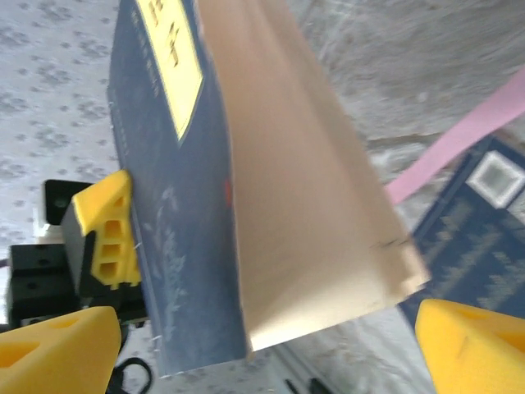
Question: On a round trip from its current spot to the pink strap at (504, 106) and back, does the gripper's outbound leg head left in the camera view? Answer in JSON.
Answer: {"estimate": "no"}

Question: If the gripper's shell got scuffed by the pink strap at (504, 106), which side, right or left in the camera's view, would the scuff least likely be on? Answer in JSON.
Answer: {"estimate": "left"}

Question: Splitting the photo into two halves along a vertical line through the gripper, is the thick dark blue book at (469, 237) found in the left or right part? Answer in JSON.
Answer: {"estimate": "right"}

